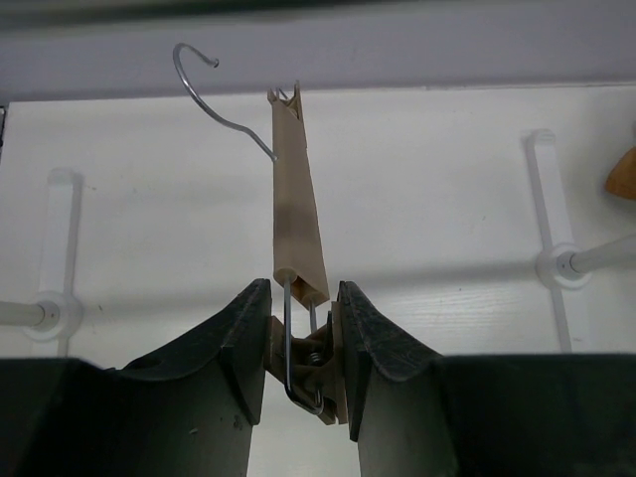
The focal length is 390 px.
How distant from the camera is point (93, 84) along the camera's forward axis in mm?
525

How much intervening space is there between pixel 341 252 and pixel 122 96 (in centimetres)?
38.3

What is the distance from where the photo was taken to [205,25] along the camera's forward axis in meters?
0.432

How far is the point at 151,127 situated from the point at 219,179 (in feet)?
0.409

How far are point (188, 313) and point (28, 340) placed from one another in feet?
0.618

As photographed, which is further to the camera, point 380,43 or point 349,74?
point 349,74

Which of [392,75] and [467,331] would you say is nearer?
[467,331]

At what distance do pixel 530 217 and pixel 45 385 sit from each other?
570 millimetres

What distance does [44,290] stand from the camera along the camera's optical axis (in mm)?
463

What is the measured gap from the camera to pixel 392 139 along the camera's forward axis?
0.537m

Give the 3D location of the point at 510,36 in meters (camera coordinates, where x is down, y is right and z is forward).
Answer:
(-0.251, 0.229, 0.466)

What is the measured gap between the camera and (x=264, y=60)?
49.3 cm

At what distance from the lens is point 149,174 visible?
0.520 m

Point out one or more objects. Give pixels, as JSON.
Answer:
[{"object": "slim light-wood hanger", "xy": [293, 200]}]

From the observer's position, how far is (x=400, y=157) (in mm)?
531

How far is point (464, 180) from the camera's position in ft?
1.722

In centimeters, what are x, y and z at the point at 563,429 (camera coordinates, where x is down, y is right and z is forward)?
(1.5, 1.9, 3.0)

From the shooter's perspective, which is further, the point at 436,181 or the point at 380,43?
the point at 436,181
